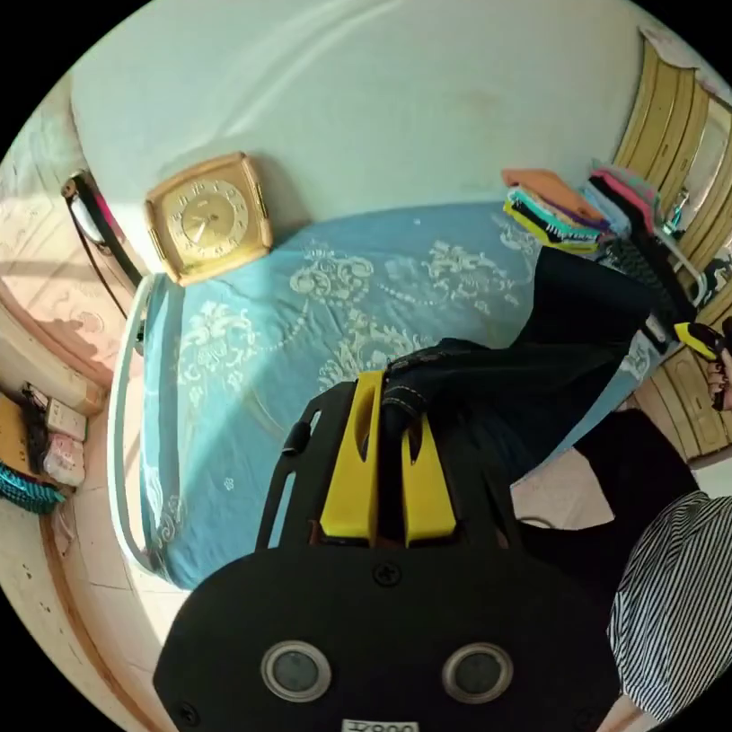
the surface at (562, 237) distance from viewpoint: 81.7 centimeters
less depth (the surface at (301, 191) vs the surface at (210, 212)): the surface at (210, 212)
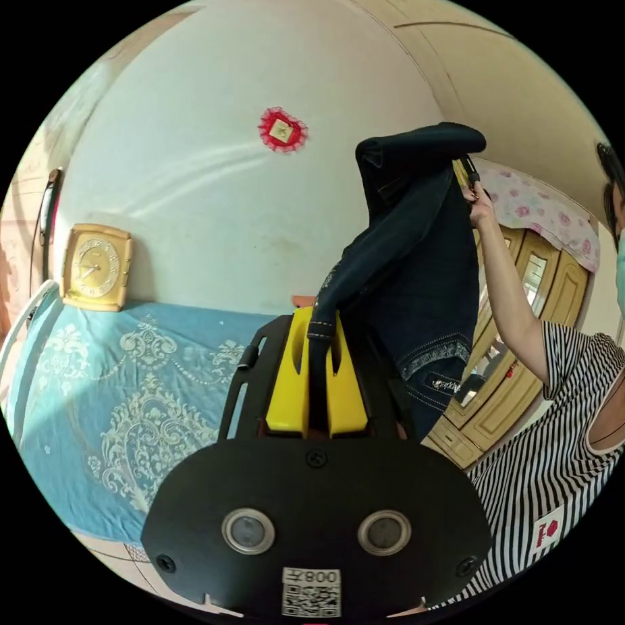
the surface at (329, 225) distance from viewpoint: 126.8 centimeters
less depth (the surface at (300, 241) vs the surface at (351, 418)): the surface at (351, 418)
